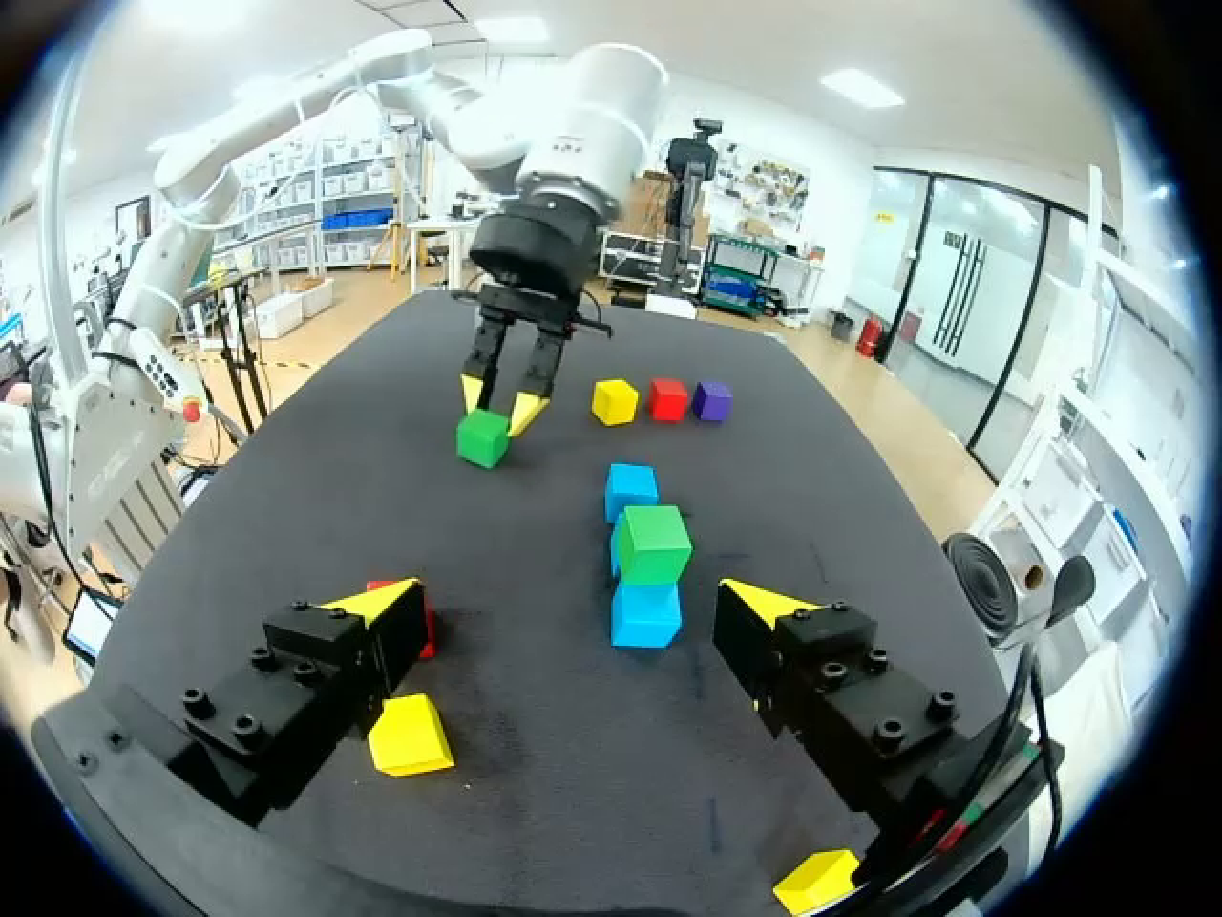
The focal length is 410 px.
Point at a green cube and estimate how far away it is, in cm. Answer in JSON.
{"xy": [655, 545], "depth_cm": 18.3}
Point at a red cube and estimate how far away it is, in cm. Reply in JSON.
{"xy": [669, 396], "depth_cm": 37.8}
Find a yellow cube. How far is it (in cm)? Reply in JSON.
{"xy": [409, 744], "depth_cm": 11.3}
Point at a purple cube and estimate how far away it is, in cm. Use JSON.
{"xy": [715, 400], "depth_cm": 39.2}
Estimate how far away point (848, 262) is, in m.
3.729
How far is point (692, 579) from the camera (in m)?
0.239
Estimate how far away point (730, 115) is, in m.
2.964
